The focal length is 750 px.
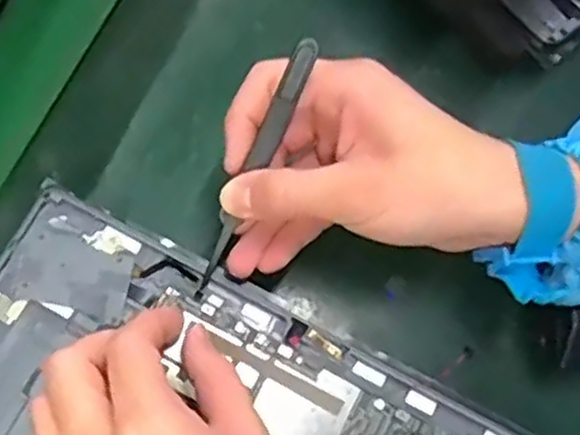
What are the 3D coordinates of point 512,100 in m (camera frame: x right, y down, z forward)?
(0.116, -0.061, 0.400)

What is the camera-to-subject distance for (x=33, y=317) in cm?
32.0

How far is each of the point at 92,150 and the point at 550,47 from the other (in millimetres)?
235

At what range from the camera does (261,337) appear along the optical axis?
12.81 inches

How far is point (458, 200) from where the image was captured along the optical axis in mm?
288

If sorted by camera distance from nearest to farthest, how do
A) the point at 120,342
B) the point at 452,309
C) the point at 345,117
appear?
1. the point at 120,342
2. the point at 345,117
3. the point at 452,309

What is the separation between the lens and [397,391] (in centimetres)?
32.5

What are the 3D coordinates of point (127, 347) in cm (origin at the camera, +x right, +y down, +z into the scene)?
(-5.9, 4.7, 26.8)

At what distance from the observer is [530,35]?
0.383 meters

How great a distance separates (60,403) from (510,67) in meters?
0.274

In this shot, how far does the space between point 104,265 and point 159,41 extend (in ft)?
0.436

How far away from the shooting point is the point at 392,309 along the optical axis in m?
0.373

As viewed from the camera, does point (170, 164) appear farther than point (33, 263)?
Yes

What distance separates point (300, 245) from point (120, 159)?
0.351 ft

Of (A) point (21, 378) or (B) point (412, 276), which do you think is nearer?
(A) point (21, 378)

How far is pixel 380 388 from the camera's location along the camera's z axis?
326 millimetres

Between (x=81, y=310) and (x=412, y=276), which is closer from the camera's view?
(x=81, y=310)

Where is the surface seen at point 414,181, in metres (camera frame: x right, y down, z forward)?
(0.047, -0.013, 0.285)

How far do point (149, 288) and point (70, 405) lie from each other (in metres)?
0.078

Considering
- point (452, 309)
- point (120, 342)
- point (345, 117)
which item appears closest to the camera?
point (120, 342)

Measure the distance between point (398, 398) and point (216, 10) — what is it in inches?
8.71

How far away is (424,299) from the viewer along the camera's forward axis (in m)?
0.372

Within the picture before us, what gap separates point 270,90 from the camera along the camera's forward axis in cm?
30.9
